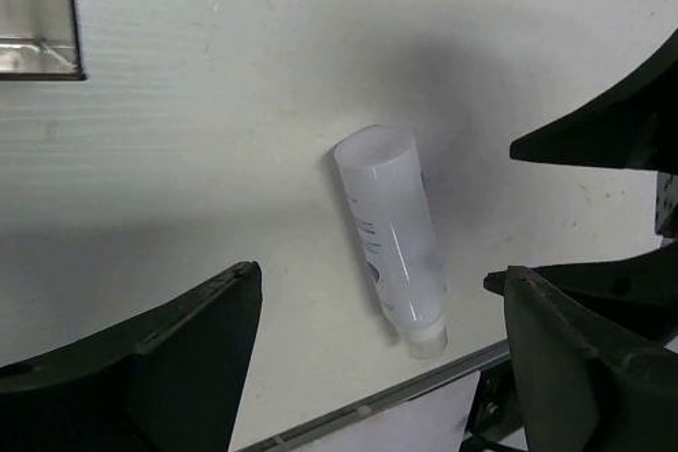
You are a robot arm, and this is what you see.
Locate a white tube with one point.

column 393, row 239

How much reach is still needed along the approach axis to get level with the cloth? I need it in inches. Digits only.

not in view

